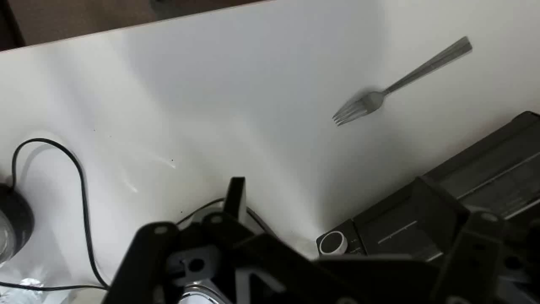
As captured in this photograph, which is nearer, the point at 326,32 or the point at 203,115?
the point at 326,32

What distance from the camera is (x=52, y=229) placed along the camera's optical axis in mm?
589

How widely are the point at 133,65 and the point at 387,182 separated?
43.4 centimetres

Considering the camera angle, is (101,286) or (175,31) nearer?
(175,31)

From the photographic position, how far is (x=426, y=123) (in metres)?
0.46

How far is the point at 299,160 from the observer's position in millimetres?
499

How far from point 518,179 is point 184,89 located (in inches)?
18.38

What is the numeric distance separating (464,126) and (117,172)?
0.56m

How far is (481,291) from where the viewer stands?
7.3cm

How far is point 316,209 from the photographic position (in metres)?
0.53

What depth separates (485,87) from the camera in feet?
1.43

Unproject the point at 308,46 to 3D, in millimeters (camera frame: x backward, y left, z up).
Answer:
(-434, -51, 150)

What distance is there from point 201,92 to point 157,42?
93 millimetres

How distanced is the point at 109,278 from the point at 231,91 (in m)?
0.46

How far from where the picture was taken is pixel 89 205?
56.2 cm

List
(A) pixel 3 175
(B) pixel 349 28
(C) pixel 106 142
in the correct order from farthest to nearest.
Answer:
1. (A) pixel 3 175
2. (C) pixel 106 142
3. (B) pixel 349 28

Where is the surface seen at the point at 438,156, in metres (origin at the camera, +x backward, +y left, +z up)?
(-0.479, -0.258, -0.004)

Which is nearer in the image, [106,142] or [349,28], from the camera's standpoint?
[349,28]

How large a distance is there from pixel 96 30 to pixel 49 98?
900 millimetres

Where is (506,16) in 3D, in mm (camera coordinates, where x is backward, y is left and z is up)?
(-402, -305, 178)

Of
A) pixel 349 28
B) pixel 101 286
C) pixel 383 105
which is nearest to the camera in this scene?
pixel 349 28

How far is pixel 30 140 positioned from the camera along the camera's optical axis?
52.3 cm

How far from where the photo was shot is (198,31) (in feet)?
1.44
